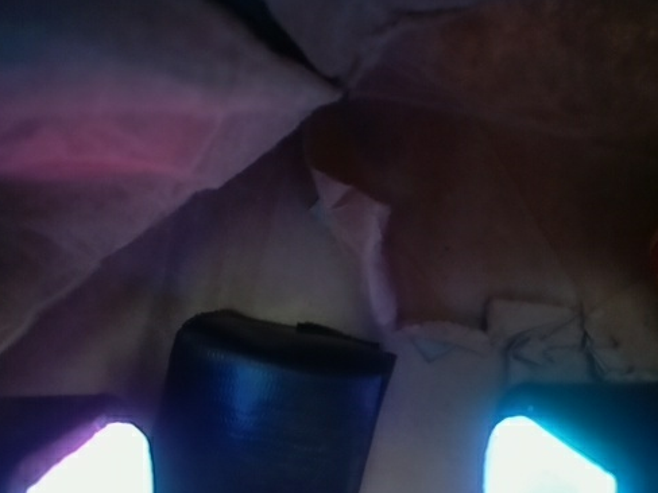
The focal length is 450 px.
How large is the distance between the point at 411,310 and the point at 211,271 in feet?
0.16

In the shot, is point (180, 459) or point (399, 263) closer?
point (180, 459)

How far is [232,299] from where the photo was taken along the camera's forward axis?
0.347 ft

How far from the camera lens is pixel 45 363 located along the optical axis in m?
0.10

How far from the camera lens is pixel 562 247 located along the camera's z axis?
0.10m

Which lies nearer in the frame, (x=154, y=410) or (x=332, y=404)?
(x=332, y=404)

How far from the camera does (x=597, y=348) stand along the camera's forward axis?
100 mm

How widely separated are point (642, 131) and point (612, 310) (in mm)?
42

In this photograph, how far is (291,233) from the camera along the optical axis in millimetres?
108

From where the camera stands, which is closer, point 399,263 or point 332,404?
point 332,404

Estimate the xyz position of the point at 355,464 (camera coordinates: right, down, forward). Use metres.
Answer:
(0.005, 0.040, 0.079)

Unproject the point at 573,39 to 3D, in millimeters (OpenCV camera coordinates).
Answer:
(53, -45, 96)

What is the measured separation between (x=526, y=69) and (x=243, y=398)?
9.2 centimetres

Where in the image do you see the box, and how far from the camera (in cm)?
(263, 447), 7.9 cm

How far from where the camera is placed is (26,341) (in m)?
0.10

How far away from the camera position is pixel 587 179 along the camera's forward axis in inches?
4.14

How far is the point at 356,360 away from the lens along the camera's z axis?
8.3cm
